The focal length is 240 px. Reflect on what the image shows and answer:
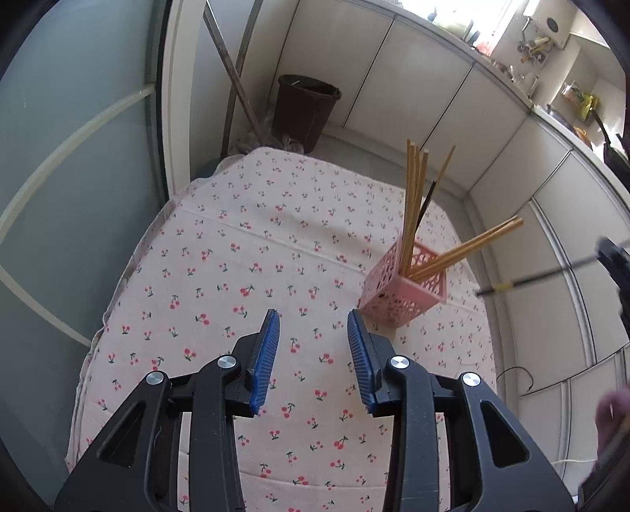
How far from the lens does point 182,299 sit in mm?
258

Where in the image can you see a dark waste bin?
(305, 110)

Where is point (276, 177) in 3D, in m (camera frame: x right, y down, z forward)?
(-0.071, -0.149, 0.430)

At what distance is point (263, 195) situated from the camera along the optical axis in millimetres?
394

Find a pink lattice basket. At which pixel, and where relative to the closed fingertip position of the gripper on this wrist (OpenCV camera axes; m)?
[402,299], offset (0.105, 0.016, 0.144)

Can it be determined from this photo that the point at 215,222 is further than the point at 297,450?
Yes

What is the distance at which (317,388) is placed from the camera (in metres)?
0.250

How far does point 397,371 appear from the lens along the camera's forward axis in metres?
0.070

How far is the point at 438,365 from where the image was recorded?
1.022 ft

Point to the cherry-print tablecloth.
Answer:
[236, 256]

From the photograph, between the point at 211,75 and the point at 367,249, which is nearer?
the point at 367,249

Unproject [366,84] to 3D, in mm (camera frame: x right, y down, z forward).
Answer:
(234, -779, 873)

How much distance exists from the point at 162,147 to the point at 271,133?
0.705 metres

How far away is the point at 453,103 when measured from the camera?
2.726ft

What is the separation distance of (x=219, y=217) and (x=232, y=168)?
129 mm

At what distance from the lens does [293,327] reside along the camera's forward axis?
0.939 feet

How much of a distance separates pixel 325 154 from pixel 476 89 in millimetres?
824

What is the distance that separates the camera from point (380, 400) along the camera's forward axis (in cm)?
6.2

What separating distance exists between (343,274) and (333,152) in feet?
2.889

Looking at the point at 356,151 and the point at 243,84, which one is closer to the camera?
the point at 243,84
